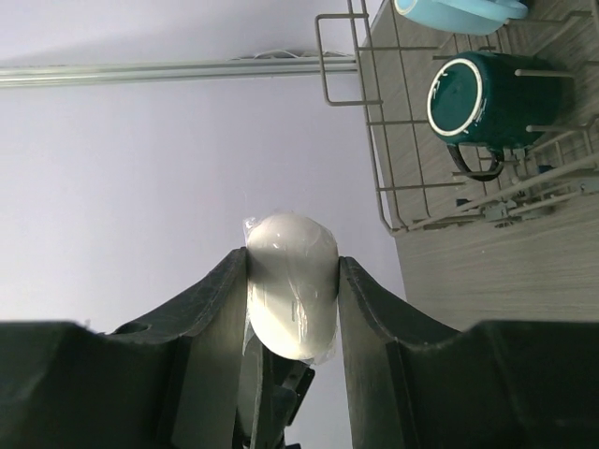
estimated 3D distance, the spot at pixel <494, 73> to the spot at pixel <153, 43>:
0.688 meters.
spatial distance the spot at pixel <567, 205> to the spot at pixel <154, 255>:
0.694 meters.
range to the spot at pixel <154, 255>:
0.753 meters.
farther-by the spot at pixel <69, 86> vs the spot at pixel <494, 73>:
0.480 meters.
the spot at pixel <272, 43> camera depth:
0.813 meters.
